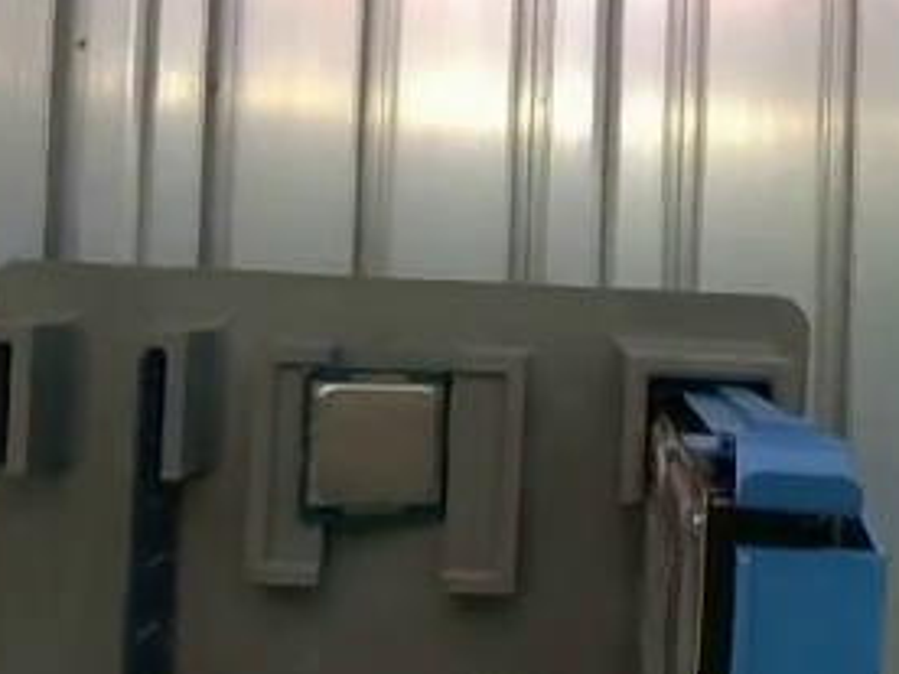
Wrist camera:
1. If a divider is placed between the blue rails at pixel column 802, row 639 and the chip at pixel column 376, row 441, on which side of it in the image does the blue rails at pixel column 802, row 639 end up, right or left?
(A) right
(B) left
(A)
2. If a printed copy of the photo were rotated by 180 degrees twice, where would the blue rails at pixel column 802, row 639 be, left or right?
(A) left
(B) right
(B)
